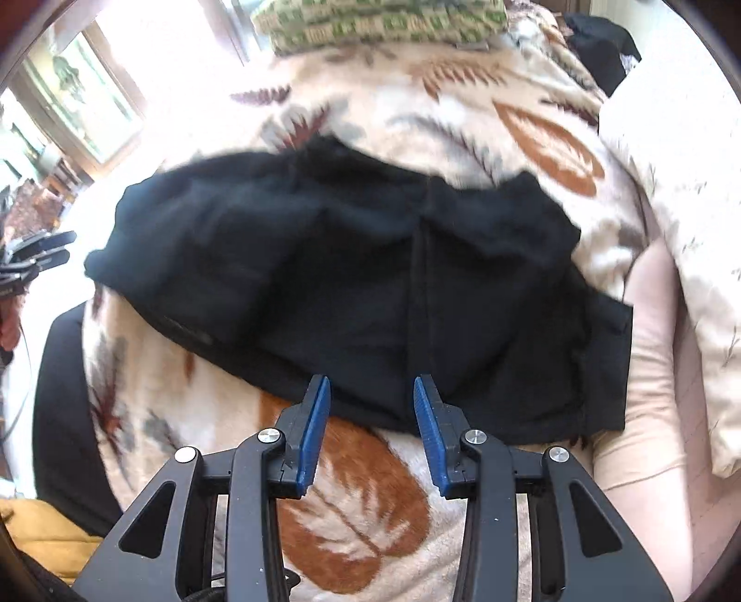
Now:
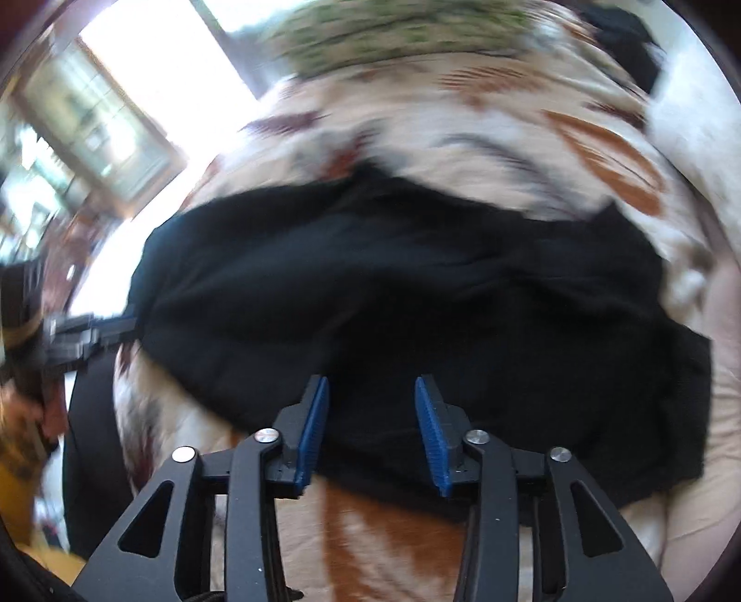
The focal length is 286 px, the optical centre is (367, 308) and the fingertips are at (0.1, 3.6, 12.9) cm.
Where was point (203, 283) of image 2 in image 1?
[171, 238]
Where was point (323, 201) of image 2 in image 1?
[282, 166]
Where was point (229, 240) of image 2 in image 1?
[196, 200]
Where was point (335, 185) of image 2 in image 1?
[294, 153]
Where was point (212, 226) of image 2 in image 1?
[182, 187]
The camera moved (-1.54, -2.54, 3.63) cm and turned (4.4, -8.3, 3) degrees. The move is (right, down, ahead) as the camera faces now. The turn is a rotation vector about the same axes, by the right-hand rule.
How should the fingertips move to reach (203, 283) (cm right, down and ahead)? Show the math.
In image 1: (171, 238)
Lens distortion: too large to triangulate
Depth ≈ 22.4 cm
Right of the camera ≈ -14.7 cm
Down from the camera ≈ -2.3 cm
Offset = (right, down, depth) - fingertips = (-14.7, -2.3, 22.4) - (0.1, 3.6, 12.9) = (-14.8, -5.9, 9.5) cm
Is that point where the fingertips would close? no
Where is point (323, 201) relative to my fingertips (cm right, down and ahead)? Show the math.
In image 1: (282, 166)
Lens distortion: too large to triangulate
Depth ≈ 21.2 cm
Right of the camera ≈ -3.5 cm
Down from the camera ≈ -8.4 cm
Offset = (right, down, depth) - fingertips = (-3.5, -8.4, 21.2) - (0.1, 3.6, 12.9) = (-3.6, -12.0, 8.3) cm
Is that point where the fingertips would close? no
